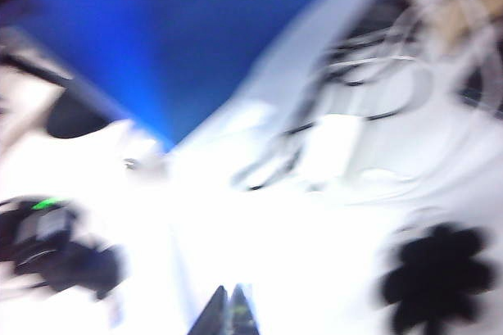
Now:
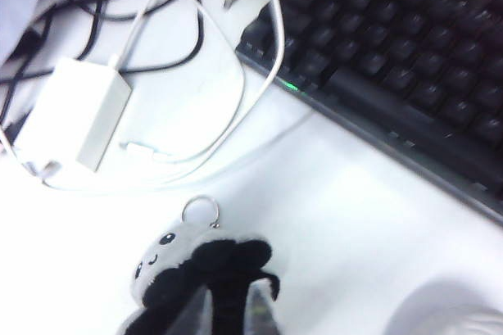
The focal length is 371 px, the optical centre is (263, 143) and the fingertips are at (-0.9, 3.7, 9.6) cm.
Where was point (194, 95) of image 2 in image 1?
[421, 131]
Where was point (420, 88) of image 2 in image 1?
out of view
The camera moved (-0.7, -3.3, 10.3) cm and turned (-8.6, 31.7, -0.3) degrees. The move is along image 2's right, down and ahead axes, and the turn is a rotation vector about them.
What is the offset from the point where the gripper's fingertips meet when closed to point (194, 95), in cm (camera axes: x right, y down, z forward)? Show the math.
Match in image 1: (421, 131)
Lens distortion: small
With the camera's turn undone = (421, 131) rotated by (8.6, -31.7, 0.3) degrees = (207, 76)
Parallax in y = 76 - 95 = -19 px
Pixels from centre = 76 - 143 = -67 px
Depth = (focal length * move down - pixels from centre * move ahead) / parallax = (371 * (-3.3) - (-67) * 10.3) / (-19) = (-1224.3 - (-690.1)) / (-19) = -534.2 / (-19) = 28.1 cm
Right of the camera = (x - centre x) * depth / focal length = (194 - 263) * 28.1 / 371 = -5.2 cm
Down from the camera = (y - centre y) * depth / focal length = (95 - 143) * 28.1 / 371 = -3.6 cm
From the fingertips = (right, down, depth) - fingertips = (-5.2, -3.6, 28.1) - (-0.9, 3.7, 9.6) = (-4.3, -7.3, 18.5) cm
Is that point where the fingertips would close? no
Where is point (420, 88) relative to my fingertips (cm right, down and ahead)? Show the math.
Match in image 1: out of view, so can't triangulate
Estimated depth ≈ 22.5 cm
Right of the camera = (x - centre x) * depth / focal length = (420 - 263) * 22.5 / 371 = 9.5 cm
Down from the camera = (y - centre y) * depth / focal length = (88 - 143) * 22.5 / 371 = -3.3 cm
From the fingertips = (right, down, depth) - fingertips = (9.5, -3.3, 22.5) - (-0.9, 3.7, 9.6) = (10.4, -7.0, 12.9) cm
Is that point where the fingertips would close? no
